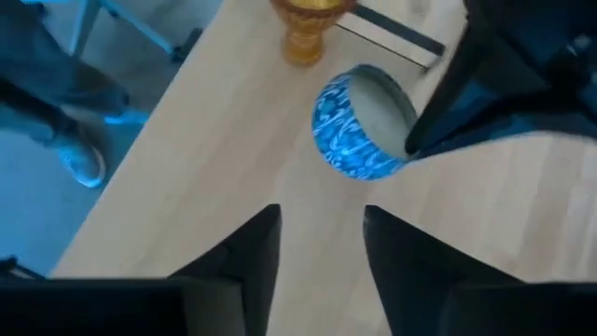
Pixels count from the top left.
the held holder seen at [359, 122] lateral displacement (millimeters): right 19
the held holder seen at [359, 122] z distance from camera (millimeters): 142
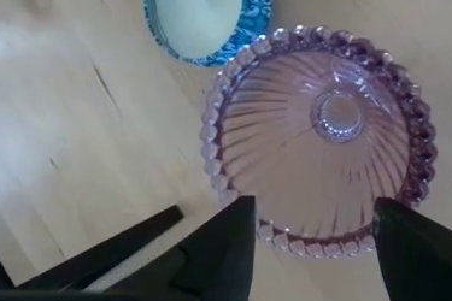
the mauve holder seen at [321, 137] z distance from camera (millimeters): 134
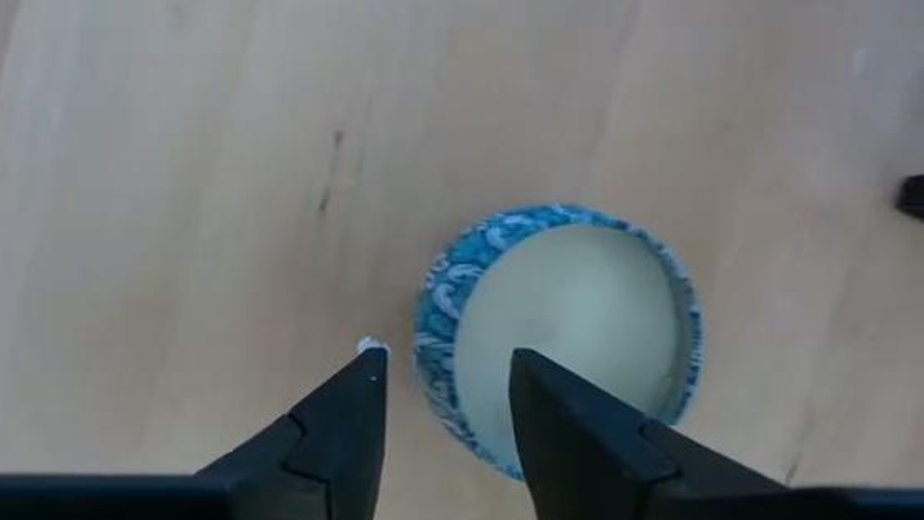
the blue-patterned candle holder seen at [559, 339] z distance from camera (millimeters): 113
